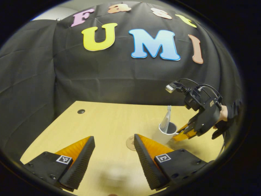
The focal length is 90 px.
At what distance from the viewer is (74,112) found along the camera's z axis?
583 millimetres

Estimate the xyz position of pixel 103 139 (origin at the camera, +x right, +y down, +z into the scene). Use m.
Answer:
(-0.129, 0.247, 0.387)

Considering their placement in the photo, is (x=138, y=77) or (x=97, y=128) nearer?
(x=97, y=128)

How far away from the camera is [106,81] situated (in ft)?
2.373

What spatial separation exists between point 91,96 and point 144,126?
1.920 ft

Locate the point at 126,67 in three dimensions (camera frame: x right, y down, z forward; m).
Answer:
(-0.024, -0.279, 0.675)

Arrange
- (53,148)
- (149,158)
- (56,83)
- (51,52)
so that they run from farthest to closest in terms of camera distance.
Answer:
(56,83) > (51,52) > (53,148) > (149,158)

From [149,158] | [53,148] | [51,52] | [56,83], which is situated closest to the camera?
[149,158]

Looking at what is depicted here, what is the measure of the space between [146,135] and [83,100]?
2.350ft

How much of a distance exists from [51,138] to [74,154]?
19.11 inches

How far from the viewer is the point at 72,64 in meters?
0.656

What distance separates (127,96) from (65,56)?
2.605 feet

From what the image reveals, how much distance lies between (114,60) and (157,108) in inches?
22.42

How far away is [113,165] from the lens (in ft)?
0.833

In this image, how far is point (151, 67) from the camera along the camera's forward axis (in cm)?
66.4

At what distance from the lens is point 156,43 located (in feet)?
1.891

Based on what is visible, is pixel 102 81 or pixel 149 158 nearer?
pixel 149 158

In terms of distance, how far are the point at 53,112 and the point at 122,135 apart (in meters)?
0.898

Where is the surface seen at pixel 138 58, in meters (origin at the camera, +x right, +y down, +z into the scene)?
(0.077, -0.363, 0.639)

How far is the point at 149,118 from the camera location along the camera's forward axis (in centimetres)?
57.5

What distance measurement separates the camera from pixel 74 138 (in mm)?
352

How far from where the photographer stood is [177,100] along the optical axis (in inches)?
29.73

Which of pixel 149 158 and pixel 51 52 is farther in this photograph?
pixel 51 52
